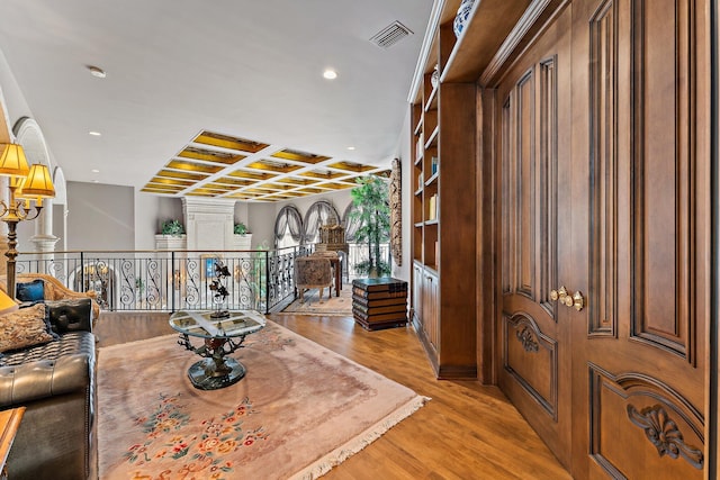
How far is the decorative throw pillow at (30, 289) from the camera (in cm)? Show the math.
Edges: (16, 290), (44, 290)
True span ~ 26.7 cm
Span in the image = 44 - 16 = 28 px
Focal length ~ 310 px
Depth = focal length * true span / span in the image = 310 * 26.7 / 28 = 295.6 cm
